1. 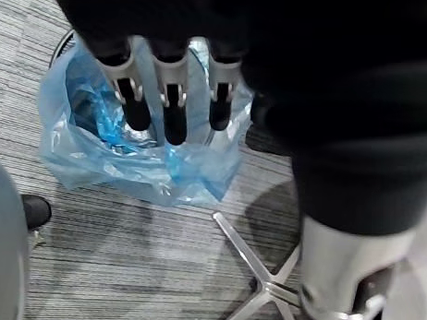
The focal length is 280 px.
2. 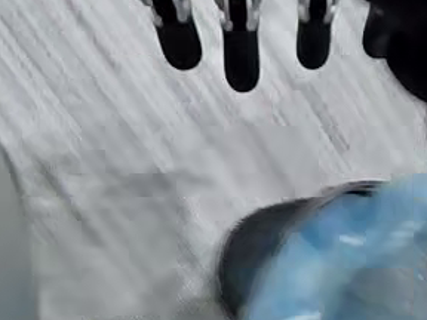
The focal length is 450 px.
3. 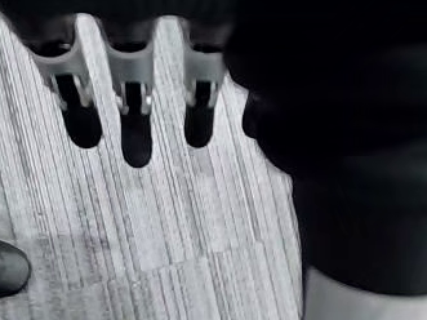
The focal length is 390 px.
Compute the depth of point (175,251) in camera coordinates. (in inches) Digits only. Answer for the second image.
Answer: 22.9
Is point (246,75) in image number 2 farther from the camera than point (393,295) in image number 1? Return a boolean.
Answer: False
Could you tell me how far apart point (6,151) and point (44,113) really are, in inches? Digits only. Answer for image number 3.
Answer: 2.6
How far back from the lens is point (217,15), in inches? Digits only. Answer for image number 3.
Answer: 2.8
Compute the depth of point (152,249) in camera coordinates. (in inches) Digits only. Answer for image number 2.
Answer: 22.6
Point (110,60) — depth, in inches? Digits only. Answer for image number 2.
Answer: 22.8
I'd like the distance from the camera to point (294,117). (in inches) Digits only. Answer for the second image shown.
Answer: 25.0
